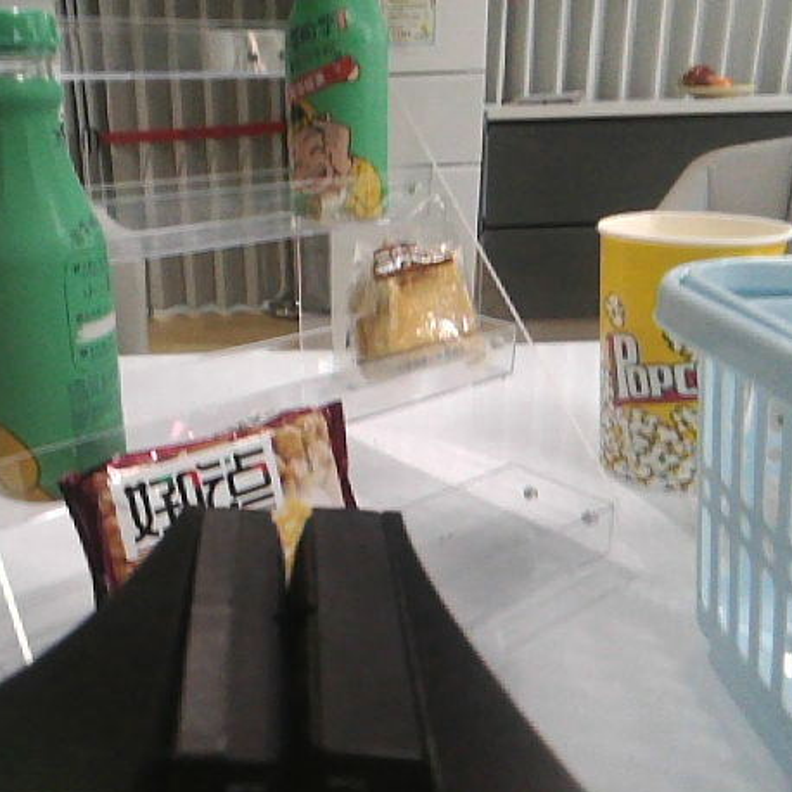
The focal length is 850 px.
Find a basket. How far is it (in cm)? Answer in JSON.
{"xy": [761, 319], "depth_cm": 31.8}
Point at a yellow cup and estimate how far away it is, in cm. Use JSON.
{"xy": [649, 372], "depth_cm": 57.5}
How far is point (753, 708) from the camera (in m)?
0.38
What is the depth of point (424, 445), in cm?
69.4
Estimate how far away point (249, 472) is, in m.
0.38
